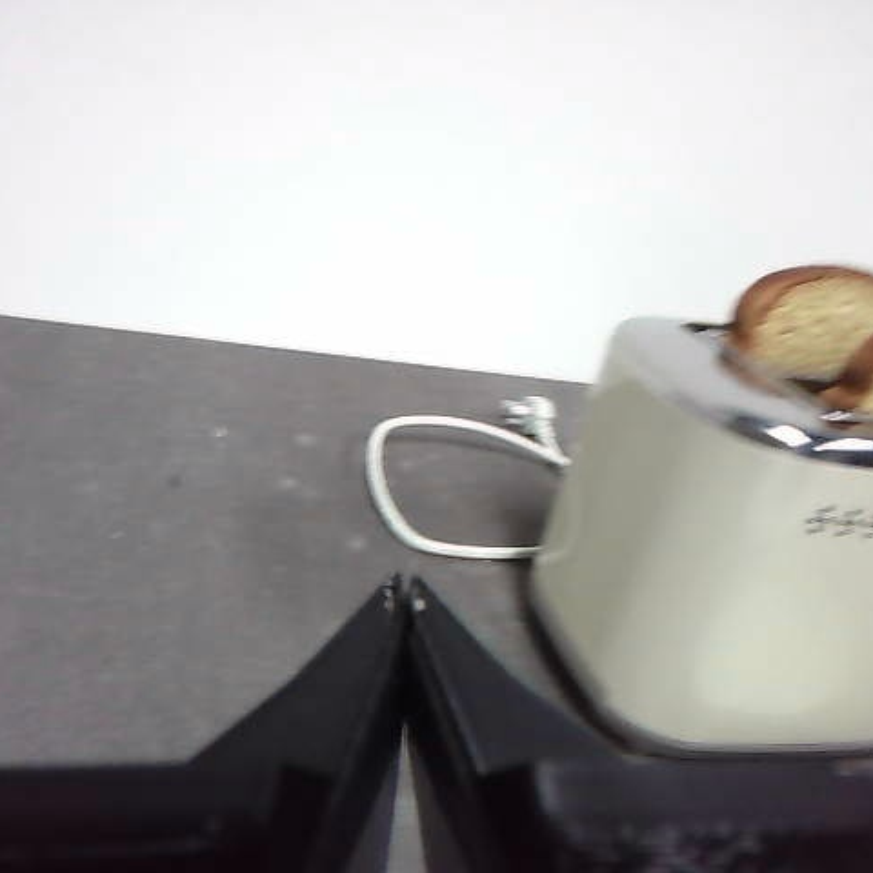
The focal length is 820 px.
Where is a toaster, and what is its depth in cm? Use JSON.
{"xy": [750, 586], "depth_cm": 34.8}
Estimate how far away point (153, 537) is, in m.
0.490
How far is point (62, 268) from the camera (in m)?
0.746
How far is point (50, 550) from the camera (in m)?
0.461
